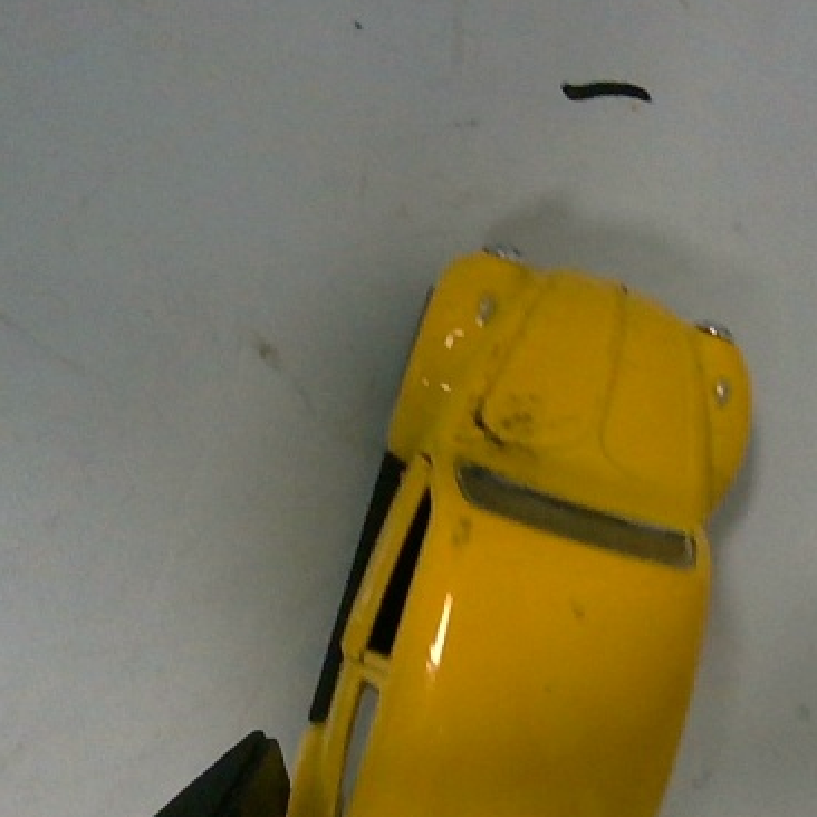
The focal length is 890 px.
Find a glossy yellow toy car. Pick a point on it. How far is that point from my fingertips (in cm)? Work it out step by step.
Where the fingertips would meet: at (603, 739), depth ~ 10.0 cm
Glossy yellow toy car: at (485, 757), depth ~ 9.3 cm
Forward = object depth - fingertip depth = 9.3 - 10.0 = -0.7 cm
Right of the fingertips ~ -1.3 cm
Down from the fingertips ~ 0.0 cm
Straight-line distance = sqrt(forward**2 + right**2 + down**2) = sqrt((-0.7)**2 + (-1.3)**2 + 0.0**2) = 1.5 cm
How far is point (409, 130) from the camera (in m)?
0.129
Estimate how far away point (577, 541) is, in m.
0.096
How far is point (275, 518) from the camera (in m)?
0.122
